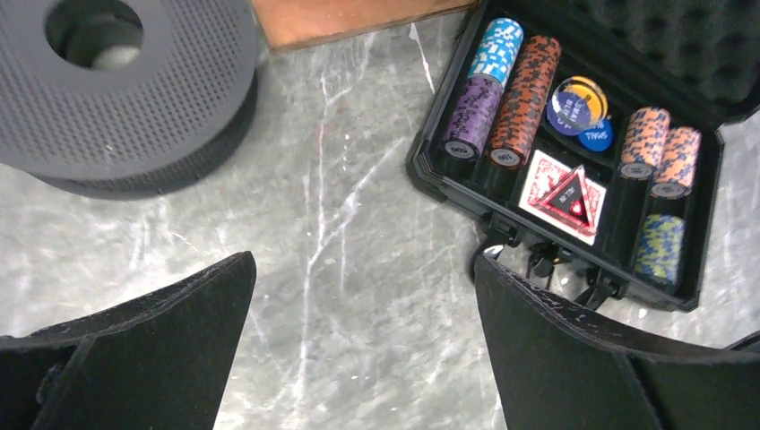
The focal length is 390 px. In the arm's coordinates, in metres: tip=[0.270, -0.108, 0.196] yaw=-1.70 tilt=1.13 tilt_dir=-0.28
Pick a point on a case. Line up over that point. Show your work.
Case: at (669, 51)
Where the gripper would land: (303, 284)
Gap right in the picture: about 0.354 m
Gap up in the picture: about 0.246 m
Picture right, in the arm's axes = (cos(yaw), sin(yaw)) = (cos(-1.70), sin(-1.70)) = (-0.129, -0.992)
Picture up, in the arm's axes = (-sin(yaw), cos(yaw)) = (0.992, -0.129)
Move = gap right * picture right + gap up * picture up = 0.354 * (-0.129, -0.992) + 0.246 * (0.992, -0.129) = (0.198, -0.383) m
New position = tip + move = (0.270, -0.108) + (0.198, -0.383) = (0.468, -0.491) m
Distance to move = sqrt(0.198^2 + (-0.383)^2) = 0.431 m
Lined up to begin with (within 0.02 m)? 0.431 >= 0.02, so no
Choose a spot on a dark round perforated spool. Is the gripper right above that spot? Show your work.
Dark round perforated spool: at (122, 124)
Where the gripper would land: (303, 284)
Gap right in the picture: about -0.127 m
Gap up in the picture: about 0.092 m
Picture right, in the arm's axes = (cos(yaw), sin(yaw)) = (cos(-1.70), sin(-1.70)) = (-0.129, -0.992)
Picture up, in the arm's axes = (-sin(yaw), cos(yaw)) = (0.992, -0.129)
Move = gap right * picture right + gap up * picture up = -0.127 * (-0.129, -0.992) + 0.092 * (0.992, -0.129) = (0.108, 0.114) m
New position = tip + move = (0.270, -0.108) + (0.108, 0.114) = (0.378, 0.006) m
Distance to move = sqrt(0.108^2 + 0.114^2) = 0.157 m
Lined up (within 0.02 m)? 0.157 >= 0.02, so no
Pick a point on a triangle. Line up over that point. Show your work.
Triangle: at (563, 203)
Where the gripper would land: (303, 284)
Gap right in the picture: about 0.238 m
Gap up in the picture: about 0.080 m
Picture right, in the arm's axes = (cos(yaw), sin(yaw)) = (cos(-1.70), sin(-1.70)) = (-0.129, -0.992)
Picture up, in the arm's axes = (-sin(yaw), cos(yaw)) = (0.992, -0.129)
Move = gap right * picture right + gap up * picture up = 0.238 * (-0.129, -0.992) + 0.080 * (0.992, -0.129) = (0.049, -0.246) m
New position = tip + move = (0.270, -0.108) + (0.049, -0.246) = (0.319, -0.354) m
Distance to move = sqrt(0.049^2 + (-0.246)^2) = 0.251 m
Lined up to begin with (within 0.02 m)? 0.251 >= 0.02, so no
